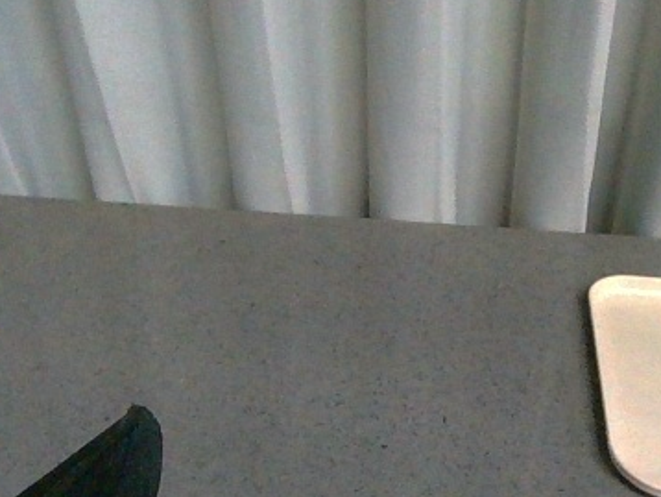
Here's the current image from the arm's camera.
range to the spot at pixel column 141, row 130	0.691 m
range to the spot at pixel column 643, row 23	0.579 m
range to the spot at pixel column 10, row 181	0.751 m
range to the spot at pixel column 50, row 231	0.702 m
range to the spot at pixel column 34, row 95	0.709 m
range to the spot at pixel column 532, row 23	0.583 m
